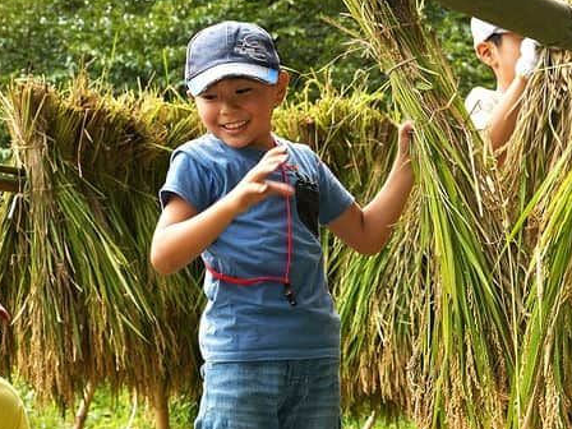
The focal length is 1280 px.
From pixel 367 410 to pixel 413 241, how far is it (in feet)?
7.37

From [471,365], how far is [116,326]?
85.7 inches

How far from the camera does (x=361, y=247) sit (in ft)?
9.06

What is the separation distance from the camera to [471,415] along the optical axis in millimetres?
2570

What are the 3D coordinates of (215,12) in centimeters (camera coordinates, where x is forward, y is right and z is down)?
(1228, -66, -191)

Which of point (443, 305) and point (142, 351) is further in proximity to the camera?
point (142, 351)

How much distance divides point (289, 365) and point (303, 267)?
211 mm

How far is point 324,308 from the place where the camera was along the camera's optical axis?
2.63m

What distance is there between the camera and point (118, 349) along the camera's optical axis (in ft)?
14.8

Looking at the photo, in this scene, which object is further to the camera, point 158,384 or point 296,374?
point 158,384

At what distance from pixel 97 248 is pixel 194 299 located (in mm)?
487

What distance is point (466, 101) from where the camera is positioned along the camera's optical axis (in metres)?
2.92

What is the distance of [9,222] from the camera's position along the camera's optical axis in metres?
4.51

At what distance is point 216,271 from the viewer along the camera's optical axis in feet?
8.55

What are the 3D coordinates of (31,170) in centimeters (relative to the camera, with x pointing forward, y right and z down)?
(439, -85, -15)

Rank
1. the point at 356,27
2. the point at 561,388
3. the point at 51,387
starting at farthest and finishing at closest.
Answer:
the point at 51,387, the point at 356,27, the point at 561,388

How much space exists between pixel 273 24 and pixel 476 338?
10800 millimetres

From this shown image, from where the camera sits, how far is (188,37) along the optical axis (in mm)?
12085

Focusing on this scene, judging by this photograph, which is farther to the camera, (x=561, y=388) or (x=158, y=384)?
(x=158, y=384)

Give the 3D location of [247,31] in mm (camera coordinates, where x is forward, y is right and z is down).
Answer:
(2584, -76, -365)

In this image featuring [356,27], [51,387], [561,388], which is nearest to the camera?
[561,388]

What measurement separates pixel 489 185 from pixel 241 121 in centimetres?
52

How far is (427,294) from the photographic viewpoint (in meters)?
2.79
